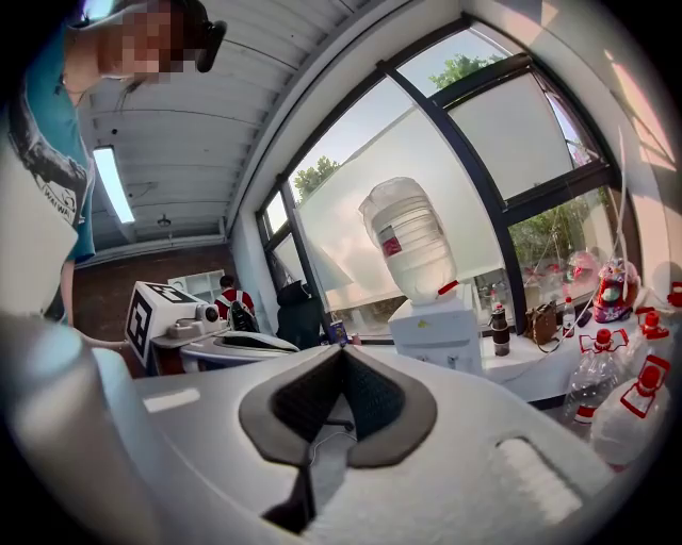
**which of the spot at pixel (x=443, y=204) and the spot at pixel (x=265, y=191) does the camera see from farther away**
the spot at pixel (x=265, y=191)

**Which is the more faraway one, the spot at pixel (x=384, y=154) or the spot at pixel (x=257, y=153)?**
the spot at pixel (x=257, y=153)

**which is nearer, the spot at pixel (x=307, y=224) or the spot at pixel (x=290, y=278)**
the spot at pixel (x=307, y=224)

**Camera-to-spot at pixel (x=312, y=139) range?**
1.41 m

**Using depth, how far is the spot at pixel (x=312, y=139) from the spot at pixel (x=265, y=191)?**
1.02 m

